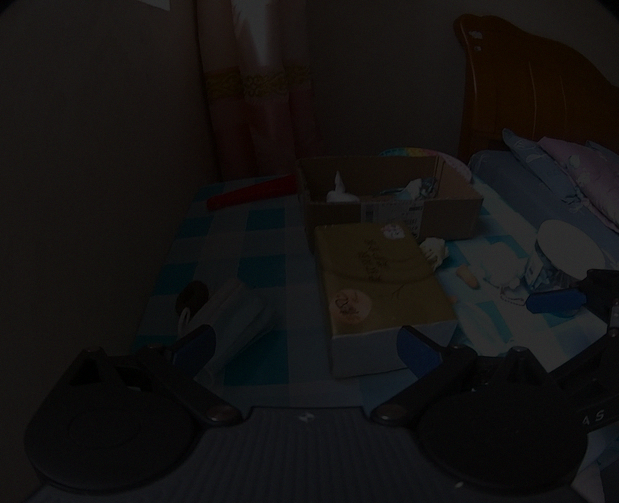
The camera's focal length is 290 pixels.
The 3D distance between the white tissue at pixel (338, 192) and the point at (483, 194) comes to 12.0 inches.
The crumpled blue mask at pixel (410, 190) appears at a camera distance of 15.2 inches.
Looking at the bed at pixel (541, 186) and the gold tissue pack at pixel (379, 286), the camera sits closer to the gold tissue pack.
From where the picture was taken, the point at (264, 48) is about 16.7 inches away.
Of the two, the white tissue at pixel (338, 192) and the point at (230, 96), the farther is the point at (230, 96).
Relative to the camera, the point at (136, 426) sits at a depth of 1.9 inches.
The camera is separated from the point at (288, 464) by 1.6 inches.
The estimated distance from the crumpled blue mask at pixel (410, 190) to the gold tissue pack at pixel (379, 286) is 9.1 inches.
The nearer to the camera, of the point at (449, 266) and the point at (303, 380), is the point at (303, 380).
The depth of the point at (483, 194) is 17.9 inches.
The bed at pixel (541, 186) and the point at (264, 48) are 37.8 inches apart.
